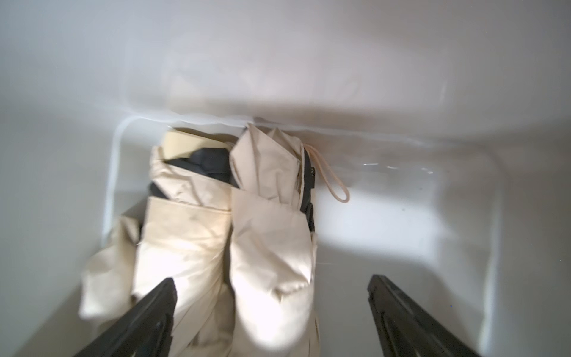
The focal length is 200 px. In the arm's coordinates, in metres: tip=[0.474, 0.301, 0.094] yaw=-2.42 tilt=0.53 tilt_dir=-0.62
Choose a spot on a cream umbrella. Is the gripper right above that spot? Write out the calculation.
Cream umbrella: pixel (271, 241)
Where the gripper would land: (283, 270)
Error right in the image: about -0.007 m
Error up in the image: about 0.016 m
Image right, in the arm's axes = (cos(yaw), sin(yaw)) = (cos(-2.42), sin(-2.42)) = (-0.751, -0.661)
Image up, in the arm's axes = (-sin(yaw), cos(yaw)) = (0.661, -0.751)
Move = error right * image right + error up * image up = -0.007 * (-0.751, -0.661) + 0.016 * (0.661, -0.751) = (0.016, -0.007) m
New position = tip + move = (0.474, 0.301) + (0.016, -0.007) = (0.490, 0.294) m
Distance to move = sqrt(0.016^2 + (-0.007)^2) = 0.017 m
Lined up (within 0.02 m)? 0.017 < 0.02, so yes
